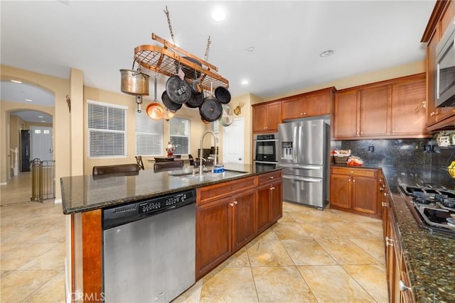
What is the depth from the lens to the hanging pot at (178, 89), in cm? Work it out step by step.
Edge pixels: (178, 75), (178, 103)
Physical size parallel to the image plane ≈ 29.4 cm
Apparent size = 103 − 75 = 28 px
Focal length ≈ 180 px
Distance = focal length × physical size / apparent size = 180 × 29.4 / 28 = 189.0 cm
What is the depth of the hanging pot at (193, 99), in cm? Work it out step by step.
Edge pixels: (185, 102), (202, 102)
Physical size parallel to the image plane ≈ 21.1 cm
Apparent size = 202 − 185 = 17 px
Distance = focal length × physical size / apparent size = 180 × 21.1 / 17 = 223.4 cm
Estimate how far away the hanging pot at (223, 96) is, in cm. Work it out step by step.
Edge pixels: (222, 86), (222, 104)
Physical size parallel to the image plane ≈ 24.1 cm
Apparent size = 104 − 86 = 18 px
Distance = focal length × physical size / apparent size = 180 × 24.1 / 18 = 241.0 cm
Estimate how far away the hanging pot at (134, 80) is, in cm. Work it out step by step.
Edge pixels: (120, 82), (148, 82)
Physical size parallel to the image plane ≈ 28.0 cm
Apparent size = 148 − 120 = 28 px
Distance = focal length × physical size / apparent size = 180 × 28.0 / 28 = 180.0 cm
